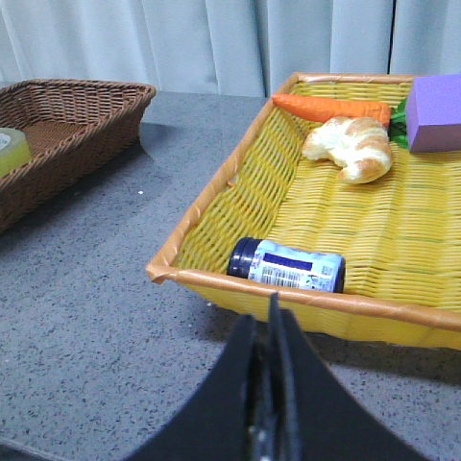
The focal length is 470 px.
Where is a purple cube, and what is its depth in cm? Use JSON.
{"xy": [443, 114], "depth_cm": 48.2}
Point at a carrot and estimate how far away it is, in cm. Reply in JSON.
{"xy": [310, 108], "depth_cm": 52.9}
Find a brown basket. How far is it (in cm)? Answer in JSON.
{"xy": [62, 129], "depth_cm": 68.1}
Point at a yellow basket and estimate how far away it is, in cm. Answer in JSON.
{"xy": [415, 232], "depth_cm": 42.0}
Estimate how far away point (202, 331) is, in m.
0.349
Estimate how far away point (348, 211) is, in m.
0.458
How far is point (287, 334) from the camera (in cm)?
9.9
